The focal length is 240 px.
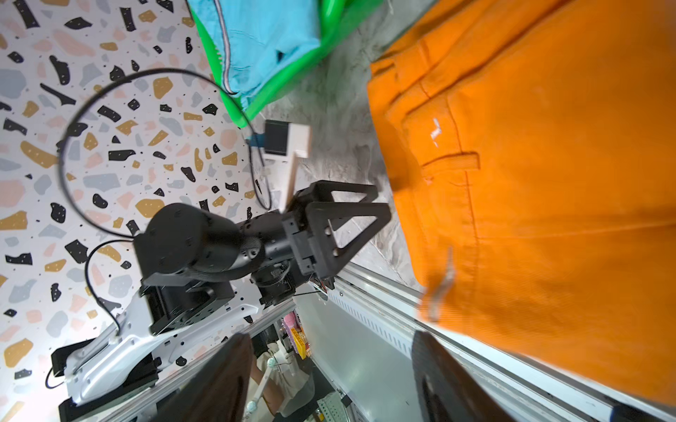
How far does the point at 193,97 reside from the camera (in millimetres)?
708

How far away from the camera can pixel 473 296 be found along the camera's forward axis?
0.680 feet

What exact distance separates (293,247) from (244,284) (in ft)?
1.054

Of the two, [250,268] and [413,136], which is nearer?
[413,136]

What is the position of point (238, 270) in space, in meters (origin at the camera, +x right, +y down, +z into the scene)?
(-0.096, 0.058, 0.241)

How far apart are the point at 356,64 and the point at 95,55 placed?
28.56 inches

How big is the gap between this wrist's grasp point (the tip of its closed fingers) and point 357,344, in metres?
0.521

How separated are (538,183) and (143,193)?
84.5cm

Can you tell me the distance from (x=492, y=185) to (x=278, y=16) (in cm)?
19.0

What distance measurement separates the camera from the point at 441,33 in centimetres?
16.8

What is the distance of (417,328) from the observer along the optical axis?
1.123ft

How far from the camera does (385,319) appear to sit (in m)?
0.410

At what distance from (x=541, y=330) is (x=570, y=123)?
131mm

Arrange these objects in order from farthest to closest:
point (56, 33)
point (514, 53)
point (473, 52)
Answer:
point (56, 33)
point (473, 52)
point (514, 53)

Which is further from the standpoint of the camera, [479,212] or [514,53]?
[479,212]

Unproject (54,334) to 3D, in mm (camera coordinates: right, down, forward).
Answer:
(-708, 296, 598)

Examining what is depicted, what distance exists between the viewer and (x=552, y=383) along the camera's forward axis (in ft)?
0.701

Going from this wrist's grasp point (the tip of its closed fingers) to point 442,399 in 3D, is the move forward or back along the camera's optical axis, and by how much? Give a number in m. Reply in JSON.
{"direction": "back", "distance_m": 0.021}

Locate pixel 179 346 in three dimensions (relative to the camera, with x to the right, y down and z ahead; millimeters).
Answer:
(-280, 231, 429)

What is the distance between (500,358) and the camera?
0.813ft

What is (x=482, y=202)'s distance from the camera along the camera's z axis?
0.588ft

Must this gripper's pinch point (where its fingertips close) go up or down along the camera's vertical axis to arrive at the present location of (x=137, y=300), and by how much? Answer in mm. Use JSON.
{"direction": "down", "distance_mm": 47}

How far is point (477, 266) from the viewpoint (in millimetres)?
202

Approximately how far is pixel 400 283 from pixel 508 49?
0.280 meters

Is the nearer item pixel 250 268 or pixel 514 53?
pixel 514 53

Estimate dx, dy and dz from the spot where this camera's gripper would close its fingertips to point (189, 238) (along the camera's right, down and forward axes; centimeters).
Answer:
(-11.7, -2.9, 9.6)

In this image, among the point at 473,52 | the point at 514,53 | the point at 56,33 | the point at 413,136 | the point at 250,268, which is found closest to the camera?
the point at 514,53
